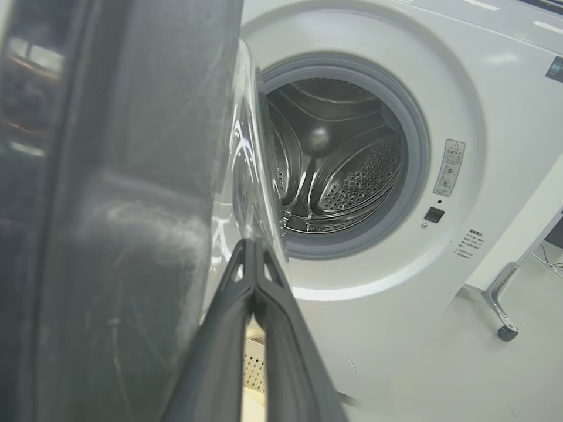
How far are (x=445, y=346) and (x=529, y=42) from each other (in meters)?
0.88

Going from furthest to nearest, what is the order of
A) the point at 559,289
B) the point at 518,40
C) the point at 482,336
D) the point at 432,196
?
the point at 559,289 → the point at 482,336 → the point at 432,196 → the point at 518,40

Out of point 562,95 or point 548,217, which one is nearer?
point 562,95

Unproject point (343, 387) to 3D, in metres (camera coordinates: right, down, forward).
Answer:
(0.128, 0.369, 0.619)

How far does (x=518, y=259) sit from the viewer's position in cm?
112.8

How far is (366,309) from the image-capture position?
533 millimetres

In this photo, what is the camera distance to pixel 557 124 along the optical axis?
0.38 metres

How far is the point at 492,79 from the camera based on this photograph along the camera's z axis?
0.37m

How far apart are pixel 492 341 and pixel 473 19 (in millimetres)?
1089

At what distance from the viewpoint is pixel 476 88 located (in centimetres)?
37.6

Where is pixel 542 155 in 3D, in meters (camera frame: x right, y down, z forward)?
(0.335, -0.072, 0.393)

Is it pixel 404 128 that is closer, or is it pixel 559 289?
pixel 404 128

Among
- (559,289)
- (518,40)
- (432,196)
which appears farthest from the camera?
(559,289)

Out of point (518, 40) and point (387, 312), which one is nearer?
point (518, 40)

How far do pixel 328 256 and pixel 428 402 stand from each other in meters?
0.52

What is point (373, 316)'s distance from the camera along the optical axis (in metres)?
0.54

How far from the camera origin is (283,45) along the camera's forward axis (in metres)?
0.39

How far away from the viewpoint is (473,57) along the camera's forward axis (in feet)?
1.18

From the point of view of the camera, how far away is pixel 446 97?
39.5 centimetres

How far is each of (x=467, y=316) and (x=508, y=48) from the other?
1.07 m

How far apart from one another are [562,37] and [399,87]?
0.18m

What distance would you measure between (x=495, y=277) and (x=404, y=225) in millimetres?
966

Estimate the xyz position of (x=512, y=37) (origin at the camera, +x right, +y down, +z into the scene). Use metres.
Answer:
(0.269, -0.203, 0.346)
